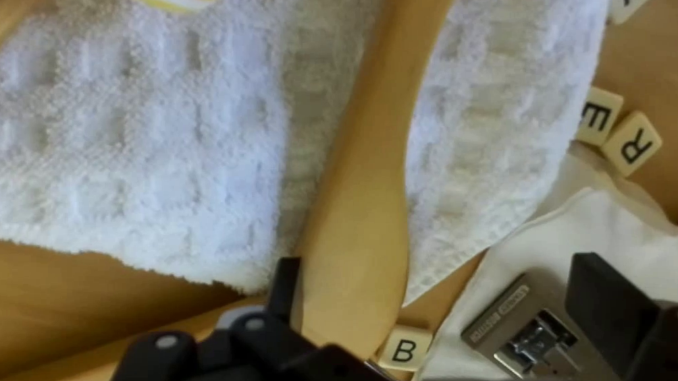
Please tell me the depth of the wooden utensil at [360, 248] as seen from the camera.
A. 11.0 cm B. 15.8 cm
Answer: B
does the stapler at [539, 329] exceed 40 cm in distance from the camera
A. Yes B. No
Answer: B
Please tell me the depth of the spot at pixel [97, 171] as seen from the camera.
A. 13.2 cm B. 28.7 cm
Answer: A
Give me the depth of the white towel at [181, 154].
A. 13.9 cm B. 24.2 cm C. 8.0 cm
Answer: A
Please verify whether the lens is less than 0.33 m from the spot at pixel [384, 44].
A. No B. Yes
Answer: B
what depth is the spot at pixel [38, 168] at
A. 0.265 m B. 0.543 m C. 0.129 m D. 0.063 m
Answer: C
